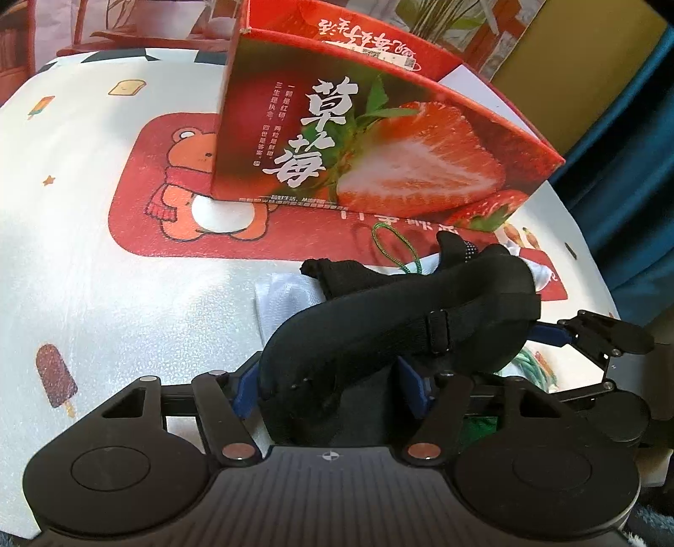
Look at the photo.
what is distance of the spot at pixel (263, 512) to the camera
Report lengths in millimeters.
42 millimeters.
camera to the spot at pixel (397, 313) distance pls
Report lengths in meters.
0.141 meters.
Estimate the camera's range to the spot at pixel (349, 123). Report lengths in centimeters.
16.3 centimeters.
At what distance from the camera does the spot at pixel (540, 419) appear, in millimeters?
61 millimeters.
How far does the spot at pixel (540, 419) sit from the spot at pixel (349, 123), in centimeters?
16.9 centimeters.
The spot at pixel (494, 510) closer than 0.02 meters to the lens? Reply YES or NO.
NO.
